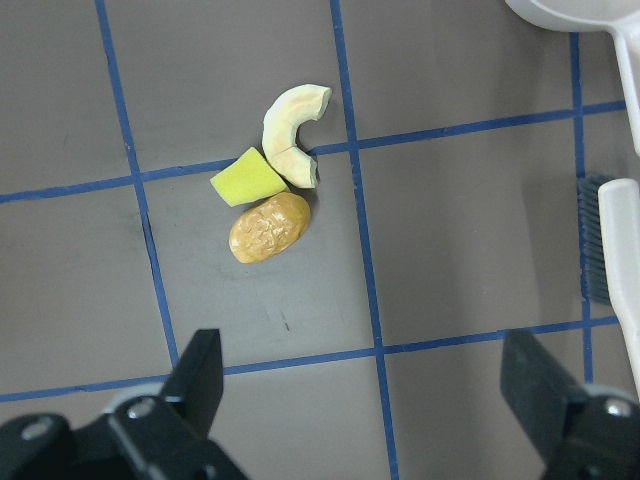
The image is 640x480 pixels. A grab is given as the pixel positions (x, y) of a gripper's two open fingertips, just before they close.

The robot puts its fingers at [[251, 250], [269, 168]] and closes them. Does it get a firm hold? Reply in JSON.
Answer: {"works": false, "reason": "finger_hits_object"}

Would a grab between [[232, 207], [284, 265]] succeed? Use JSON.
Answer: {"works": true}

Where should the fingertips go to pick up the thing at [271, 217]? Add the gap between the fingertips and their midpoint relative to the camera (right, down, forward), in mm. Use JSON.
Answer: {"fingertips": [[254, 198], [289, 257]], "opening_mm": 75, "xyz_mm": [-57, -11, 501]}

